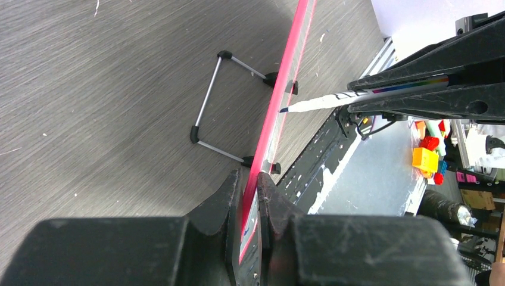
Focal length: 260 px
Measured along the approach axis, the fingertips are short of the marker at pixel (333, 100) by 6.6 centimeters.
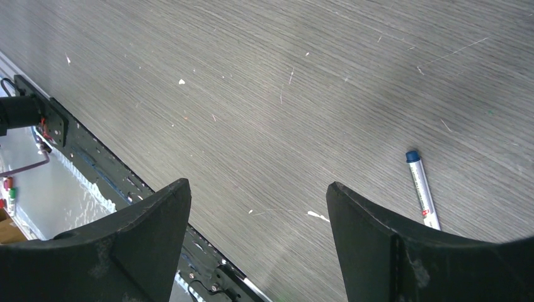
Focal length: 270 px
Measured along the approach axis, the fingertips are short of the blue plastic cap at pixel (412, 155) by 6.0 centimeters.
